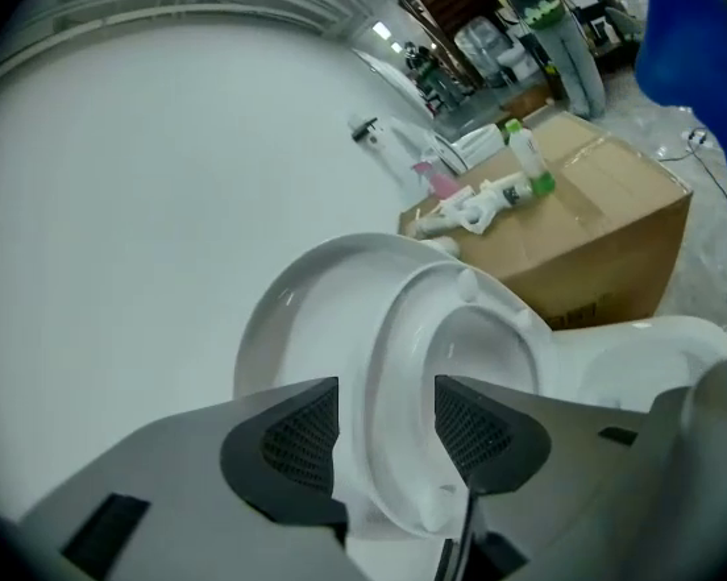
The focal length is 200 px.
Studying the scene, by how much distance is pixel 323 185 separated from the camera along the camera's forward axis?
0.754 m

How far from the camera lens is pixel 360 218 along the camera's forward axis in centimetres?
82.2

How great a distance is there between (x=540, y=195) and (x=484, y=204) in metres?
0.158

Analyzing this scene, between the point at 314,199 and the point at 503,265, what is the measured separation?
2.172 ft

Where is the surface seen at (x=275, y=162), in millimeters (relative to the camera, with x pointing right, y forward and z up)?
(-338, 643, 473)

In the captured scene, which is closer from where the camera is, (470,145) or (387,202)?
(387,202)

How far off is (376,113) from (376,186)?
1.028 meters

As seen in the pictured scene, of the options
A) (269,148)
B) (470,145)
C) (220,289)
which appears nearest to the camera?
(220,289)

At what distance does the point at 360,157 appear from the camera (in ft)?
3.252

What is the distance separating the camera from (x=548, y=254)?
30.2 cm

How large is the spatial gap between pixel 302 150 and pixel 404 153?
1.033 meters

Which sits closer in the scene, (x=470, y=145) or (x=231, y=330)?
(x=231, y=330)

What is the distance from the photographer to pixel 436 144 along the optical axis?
89.2 centimetres

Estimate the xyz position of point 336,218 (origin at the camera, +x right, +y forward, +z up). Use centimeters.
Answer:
(-10.7, 73.8, 27.8)

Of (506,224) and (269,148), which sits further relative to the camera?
(269,148)

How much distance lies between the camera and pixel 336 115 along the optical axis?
1.015 meters

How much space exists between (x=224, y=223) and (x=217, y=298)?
0.212 m

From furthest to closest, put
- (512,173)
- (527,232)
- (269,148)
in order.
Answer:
1. (269,148)
2. (512,173)
3. (527,232)

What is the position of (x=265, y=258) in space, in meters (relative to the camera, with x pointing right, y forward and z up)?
(-0.275, 0.530, 0.086)

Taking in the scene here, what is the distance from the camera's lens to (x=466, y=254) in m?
0.513

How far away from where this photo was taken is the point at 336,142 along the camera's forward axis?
2.990ft

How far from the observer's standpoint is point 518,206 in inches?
16.66

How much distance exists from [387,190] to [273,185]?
659 millimetres
